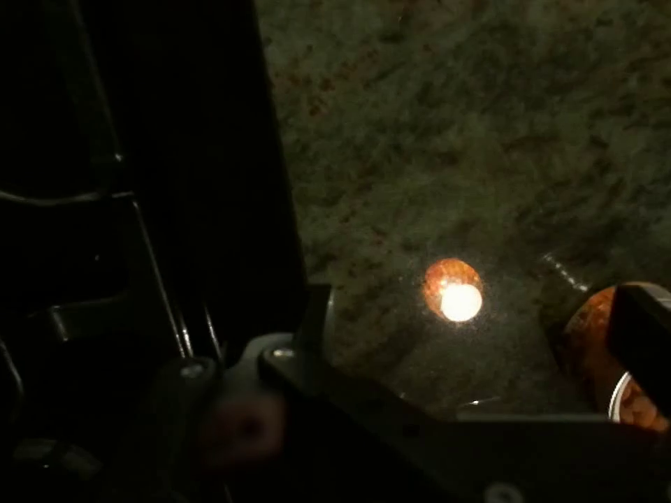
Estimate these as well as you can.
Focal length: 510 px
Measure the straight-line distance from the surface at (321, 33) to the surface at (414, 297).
About 15.1 cm apart.
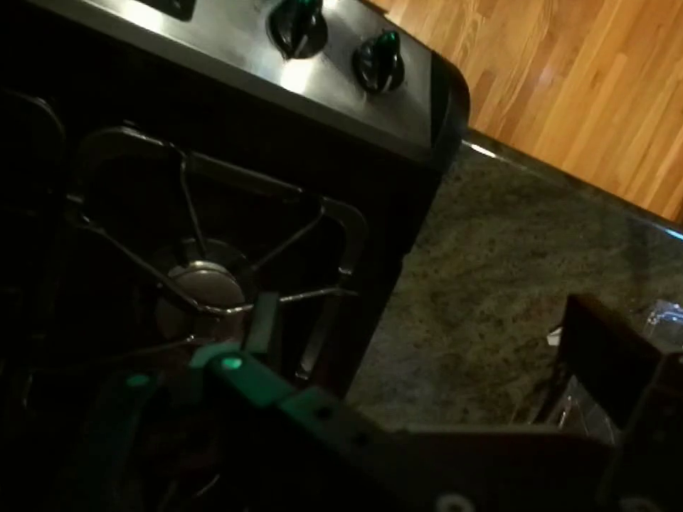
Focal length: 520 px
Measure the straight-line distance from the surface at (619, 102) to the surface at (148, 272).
About 175.3 cm apart.
